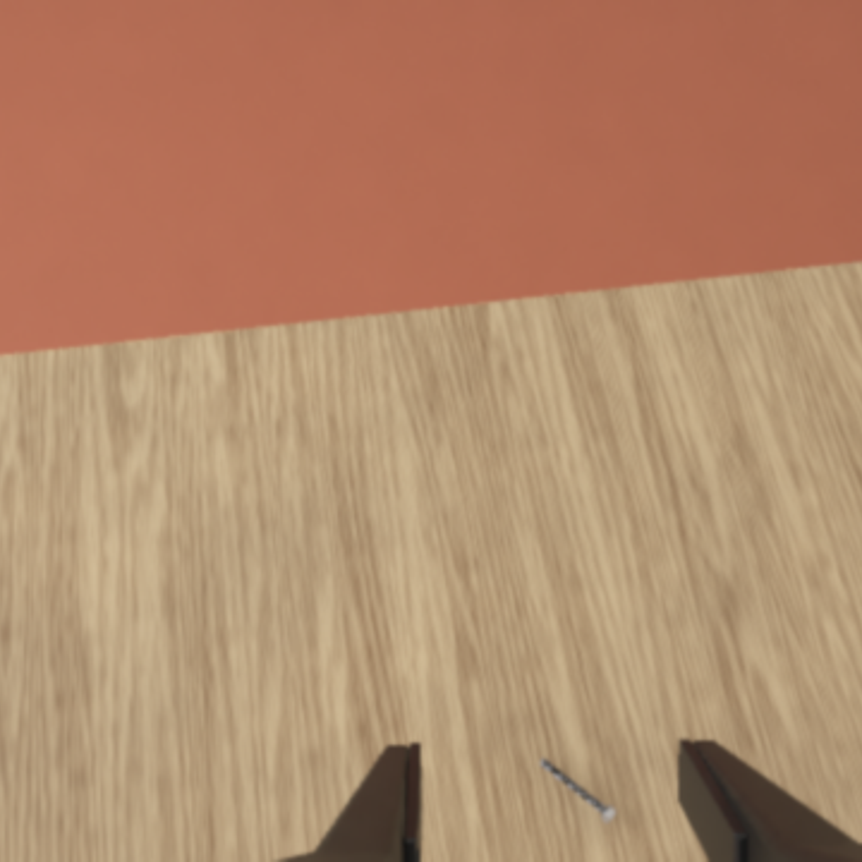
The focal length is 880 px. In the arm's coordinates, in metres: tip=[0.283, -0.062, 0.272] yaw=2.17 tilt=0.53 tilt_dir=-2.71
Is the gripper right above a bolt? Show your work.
Bolt: at (580, 791)
Going straight down, the gripper lands at: (431, 789)
Error right in the image ≈ 0.046 m
Error up in the image ≈ -0.001 m
Image right, in the arm's axes = (cos(yaw), sin(yaw)) = (cos(2.17), sin(2.17)) = (-0.564, 0.826)
Image up, in the arm's axes = (-sin(yaw), cos(yaw)) = (-0.826, -0.564)
Move = error right × image right + error up × image up = 0.046 × (-0.564, 0.826) + (-0.001) × (-0.826, -0.564) = (-0.025, 0.039) m
New position = tip + move = (0.283, -0.062) + (-0.025, 0.039) = (0.258, -0.023) m
Length of the move = √((-0.025)² + 0.039²) = 0.046 m
Lined up (within 0.02 m)? 0.046 ≥ 0.02, so no
